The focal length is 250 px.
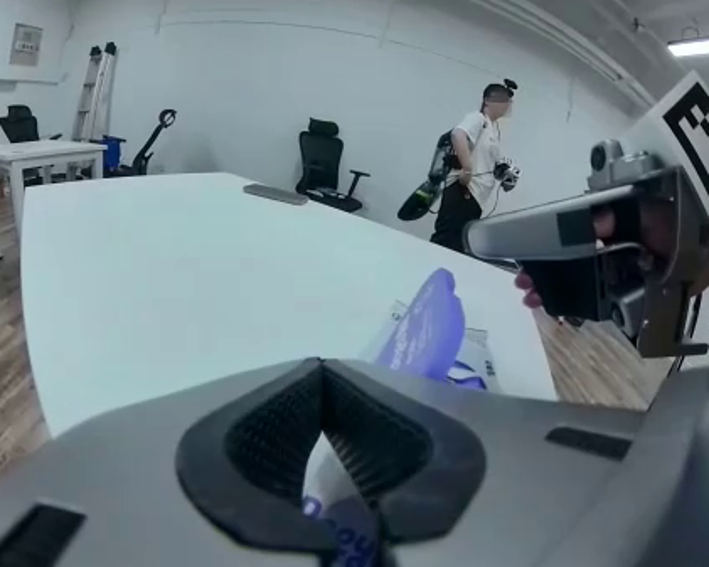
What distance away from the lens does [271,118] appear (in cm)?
225.8

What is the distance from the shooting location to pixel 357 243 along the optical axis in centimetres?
44.6

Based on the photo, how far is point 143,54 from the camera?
1621 millimetres

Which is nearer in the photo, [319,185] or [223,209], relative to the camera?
[223,209]

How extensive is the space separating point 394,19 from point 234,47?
1.771 metres

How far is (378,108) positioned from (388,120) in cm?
16.8

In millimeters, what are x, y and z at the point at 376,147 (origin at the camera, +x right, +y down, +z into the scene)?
(269, -1468, 2519)

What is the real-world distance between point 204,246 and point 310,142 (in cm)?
235.5

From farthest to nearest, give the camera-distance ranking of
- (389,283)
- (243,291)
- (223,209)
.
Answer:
(223,209), (389,283), (243,291)

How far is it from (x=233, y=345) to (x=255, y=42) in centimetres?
317.5

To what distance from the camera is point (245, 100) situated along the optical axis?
6.955 feet

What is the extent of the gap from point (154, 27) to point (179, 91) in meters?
0.980

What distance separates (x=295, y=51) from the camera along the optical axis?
6.304ft

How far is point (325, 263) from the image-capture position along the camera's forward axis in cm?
34.0

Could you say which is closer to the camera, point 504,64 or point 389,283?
point 389,283

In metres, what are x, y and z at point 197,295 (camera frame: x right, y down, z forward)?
(-0.140, 0.014, 0.206)

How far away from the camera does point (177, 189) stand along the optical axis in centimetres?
46.9

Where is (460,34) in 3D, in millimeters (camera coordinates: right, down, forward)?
(1286, -2641, 1929)

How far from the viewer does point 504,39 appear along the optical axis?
194.8 centimetres

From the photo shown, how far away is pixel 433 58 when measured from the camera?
81.20 inches

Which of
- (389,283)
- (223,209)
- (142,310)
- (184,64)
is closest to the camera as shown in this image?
(142,310)

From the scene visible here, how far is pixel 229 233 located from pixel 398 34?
3.039 meters

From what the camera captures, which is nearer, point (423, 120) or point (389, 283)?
point (389, 283)
